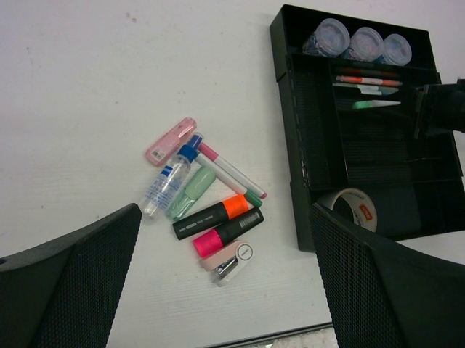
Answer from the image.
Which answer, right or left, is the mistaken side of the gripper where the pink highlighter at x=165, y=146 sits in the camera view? Right.
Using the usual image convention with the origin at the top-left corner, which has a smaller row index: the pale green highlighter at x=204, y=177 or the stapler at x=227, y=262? The pale green highlighter.
